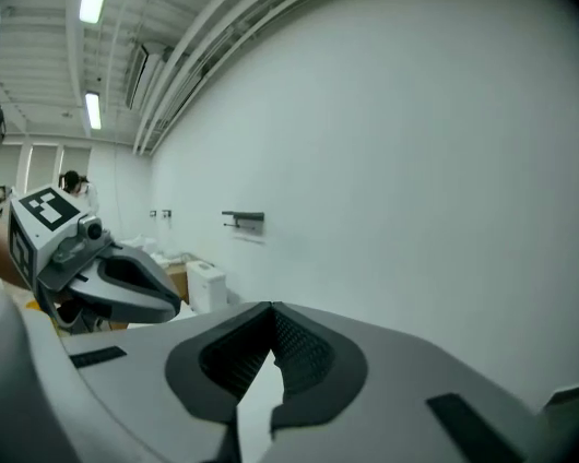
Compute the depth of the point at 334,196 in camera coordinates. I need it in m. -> Roughly 0.704 m from the viewpoint.
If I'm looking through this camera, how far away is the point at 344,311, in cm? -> Somewhere near 69.8 cm.
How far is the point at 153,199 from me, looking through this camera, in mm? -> Around 2989 mm.
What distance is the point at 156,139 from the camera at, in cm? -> About 283.8 cm.
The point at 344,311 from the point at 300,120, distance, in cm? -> About 96.3 cm.
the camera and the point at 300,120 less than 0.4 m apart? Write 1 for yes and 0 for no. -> 0
